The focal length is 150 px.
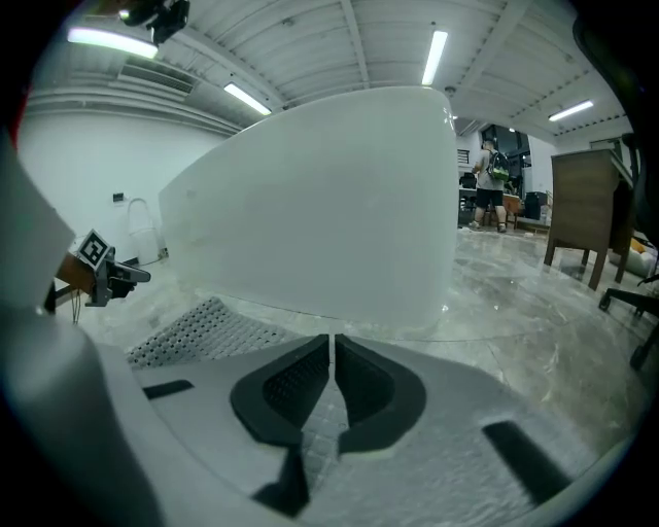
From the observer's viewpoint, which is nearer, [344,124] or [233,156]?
[344,124]

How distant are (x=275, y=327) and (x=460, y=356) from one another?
1.481 feet

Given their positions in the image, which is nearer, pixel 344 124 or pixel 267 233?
pixel 344 124

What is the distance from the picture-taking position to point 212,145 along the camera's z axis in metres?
2.499

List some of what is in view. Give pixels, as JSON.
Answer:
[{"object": "mat", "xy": [202, 329]}]

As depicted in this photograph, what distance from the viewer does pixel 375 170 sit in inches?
11.30

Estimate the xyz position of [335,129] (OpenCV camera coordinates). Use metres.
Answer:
(0.008, -0.283, 0.277)

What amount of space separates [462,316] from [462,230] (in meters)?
2.243

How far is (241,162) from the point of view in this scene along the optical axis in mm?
372

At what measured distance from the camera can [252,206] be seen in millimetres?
410

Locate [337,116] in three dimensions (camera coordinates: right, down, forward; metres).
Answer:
(0.013, -0.311, 0.265)

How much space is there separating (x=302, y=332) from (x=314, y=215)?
0.298 meters

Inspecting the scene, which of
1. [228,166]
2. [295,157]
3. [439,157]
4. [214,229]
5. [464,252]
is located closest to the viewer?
[439,157]

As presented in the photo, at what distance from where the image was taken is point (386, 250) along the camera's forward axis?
338mm

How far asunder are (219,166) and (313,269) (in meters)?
0.465

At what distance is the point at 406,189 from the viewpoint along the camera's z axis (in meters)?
0.283

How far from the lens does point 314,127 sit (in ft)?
0.941

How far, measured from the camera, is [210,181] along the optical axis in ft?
1.423
